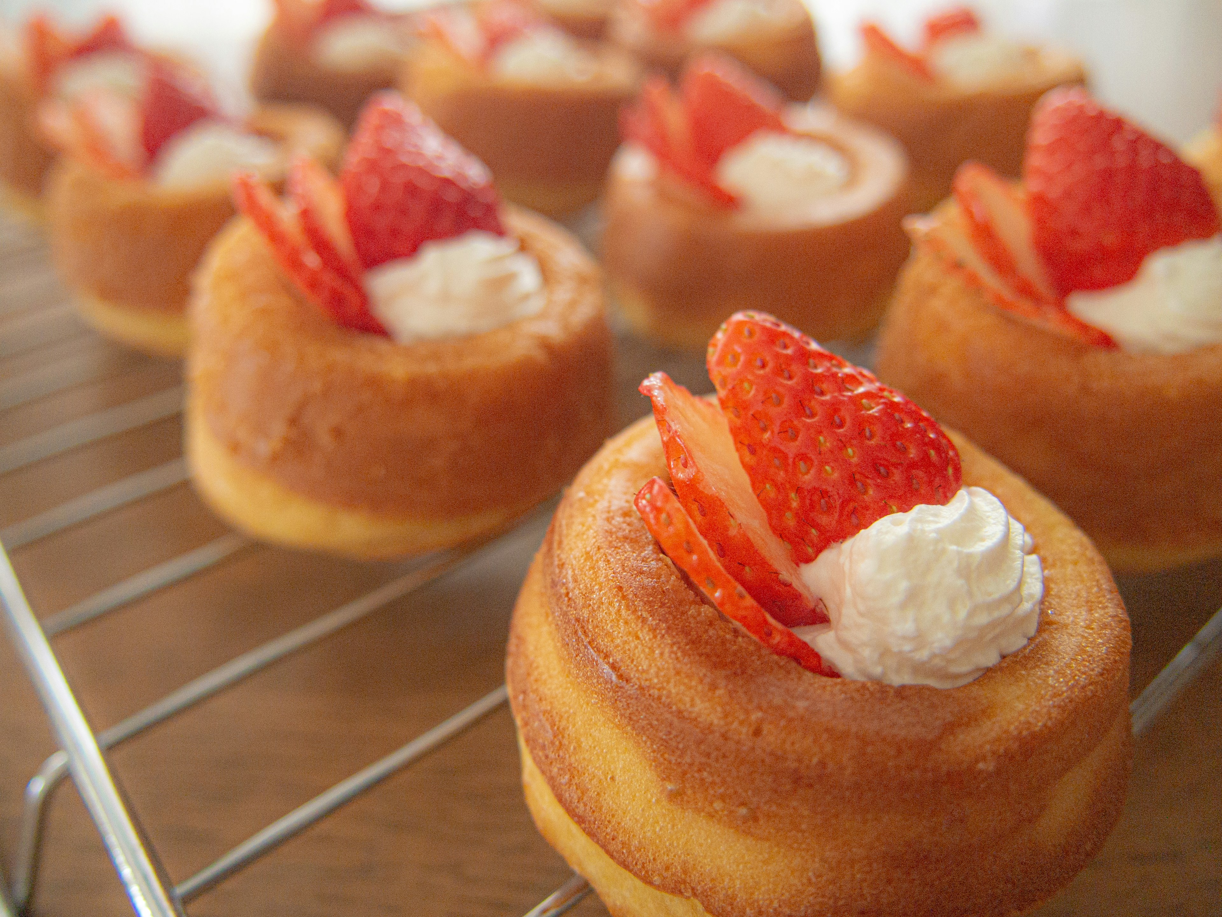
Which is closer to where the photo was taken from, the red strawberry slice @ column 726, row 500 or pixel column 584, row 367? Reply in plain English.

The red strawberry slice @ column 726, row 500, I think.

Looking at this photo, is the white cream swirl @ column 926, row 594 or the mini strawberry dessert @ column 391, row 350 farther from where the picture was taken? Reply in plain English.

That's the mini strawberry dessert.

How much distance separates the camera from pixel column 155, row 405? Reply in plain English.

Looks like 311mm.

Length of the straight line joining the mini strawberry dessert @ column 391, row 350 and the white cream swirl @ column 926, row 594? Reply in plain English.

The distance is about 96mm.

